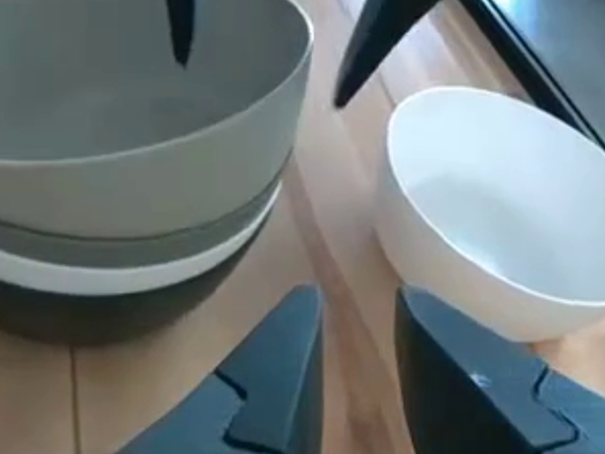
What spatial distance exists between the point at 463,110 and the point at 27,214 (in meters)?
0.282

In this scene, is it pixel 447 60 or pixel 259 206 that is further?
pixel 447 60

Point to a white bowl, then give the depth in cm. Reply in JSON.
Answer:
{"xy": [70, 275], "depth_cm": 20.9}

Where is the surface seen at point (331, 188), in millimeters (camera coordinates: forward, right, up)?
(395, 17, 23)

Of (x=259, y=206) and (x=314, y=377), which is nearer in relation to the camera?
(x=314, y=377)

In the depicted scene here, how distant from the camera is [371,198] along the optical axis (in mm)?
398

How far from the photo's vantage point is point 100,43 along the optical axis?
0.295 metres

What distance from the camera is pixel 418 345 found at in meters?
0.094

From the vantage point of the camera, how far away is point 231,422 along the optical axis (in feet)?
0.211

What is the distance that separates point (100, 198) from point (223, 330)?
0.431ft

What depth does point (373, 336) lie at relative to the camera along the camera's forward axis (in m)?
0.330

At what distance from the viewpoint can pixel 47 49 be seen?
0.285 metres

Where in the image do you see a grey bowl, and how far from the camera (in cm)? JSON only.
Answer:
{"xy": [92, 96], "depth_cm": 30.5}

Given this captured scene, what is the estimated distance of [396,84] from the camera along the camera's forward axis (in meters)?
0.494

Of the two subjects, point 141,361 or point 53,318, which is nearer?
point 53,318

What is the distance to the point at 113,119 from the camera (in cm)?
30.8

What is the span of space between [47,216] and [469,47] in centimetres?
46.4

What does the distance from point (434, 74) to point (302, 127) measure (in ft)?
0.508

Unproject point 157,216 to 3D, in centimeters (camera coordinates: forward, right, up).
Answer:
(20.5, -4.4, 0.3)
